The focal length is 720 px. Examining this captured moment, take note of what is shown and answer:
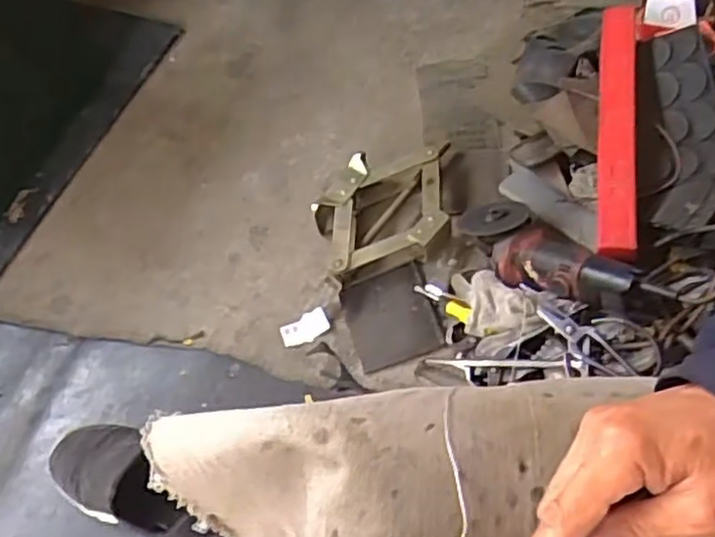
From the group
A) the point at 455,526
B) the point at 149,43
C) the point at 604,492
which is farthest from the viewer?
the point at 149,43

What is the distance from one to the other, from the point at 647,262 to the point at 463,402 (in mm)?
470

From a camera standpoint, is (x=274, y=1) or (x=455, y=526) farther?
(x=274, y=1)

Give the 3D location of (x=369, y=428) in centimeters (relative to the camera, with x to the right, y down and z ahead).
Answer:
(0.7, 9.0, 40.8)

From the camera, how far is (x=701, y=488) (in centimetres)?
31.1

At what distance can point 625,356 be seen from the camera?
76.8 cm

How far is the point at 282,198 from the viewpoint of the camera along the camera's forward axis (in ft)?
3.451

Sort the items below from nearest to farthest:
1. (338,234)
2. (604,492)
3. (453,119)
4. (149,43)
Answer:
(604,492) → (338,234) → (453,119) → (149,43)

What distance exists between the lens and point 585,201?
0.878 meters

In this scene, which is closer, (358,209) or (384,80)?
(358,209)

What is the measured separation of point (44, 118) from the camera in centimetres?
108.4

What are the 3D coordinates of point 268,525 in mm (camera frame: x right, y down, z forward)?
(-58, 168, 480)

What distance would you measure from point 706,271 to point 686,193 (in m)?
0.100

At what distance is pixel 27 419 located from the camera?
90.4 cm

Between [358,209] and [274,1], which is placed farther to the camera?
[274,1]

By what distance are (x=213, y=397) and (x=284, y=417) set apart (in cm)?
50.3

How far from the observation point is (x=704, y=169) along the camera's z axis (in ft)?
2.724

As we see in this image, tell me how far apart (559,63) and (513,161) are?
154 millimetres

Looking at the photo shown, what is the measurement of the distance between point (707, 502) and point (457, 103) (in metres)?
0.830

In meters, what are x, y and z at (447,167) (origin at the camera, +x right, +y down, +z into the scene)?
(0.126, -0.141, 1.005)

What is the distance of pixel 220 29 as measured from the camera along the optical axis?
124.8 cm

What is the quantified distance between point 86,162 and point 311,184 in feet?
1.185

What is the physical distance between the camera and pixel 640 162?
865mm
